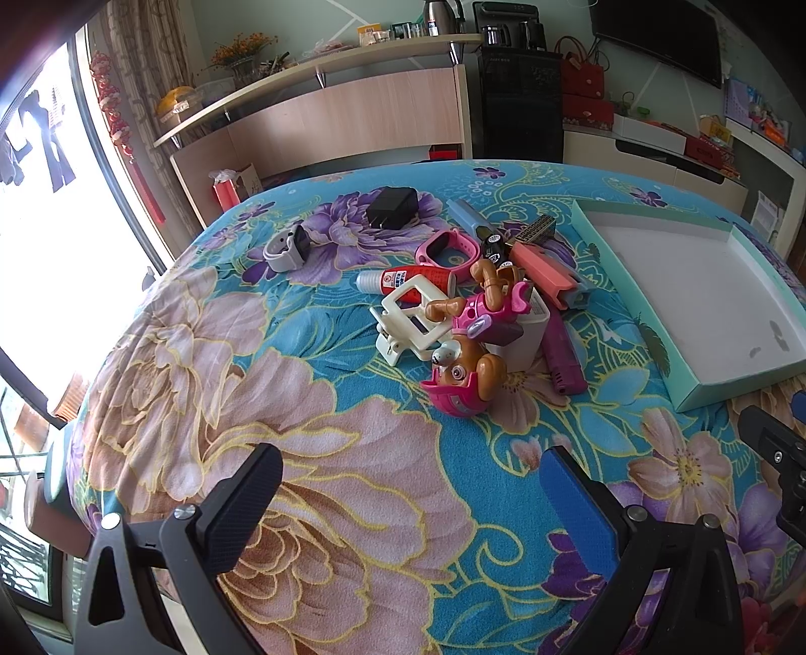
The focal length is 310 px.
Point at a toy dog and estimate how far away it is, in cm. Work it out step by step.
Pixel: (468, 376)
Edges: (441, 410), (494, 265)
Apparent size = √((494 − 441)² + (410 − 265)²) = 154 px
Physical size ≈ 7.6 cm
Depth = focal length × physical size / apparent size = 310 × 7.6 / 154 = 15.3 cm
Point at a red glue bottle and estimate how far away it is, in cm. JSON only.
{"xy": [387, 280], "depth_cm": 22.2}
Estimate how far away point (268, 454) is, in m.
0.099
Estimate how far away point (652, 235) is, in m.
0.251
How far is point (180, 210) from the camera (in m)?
1.053
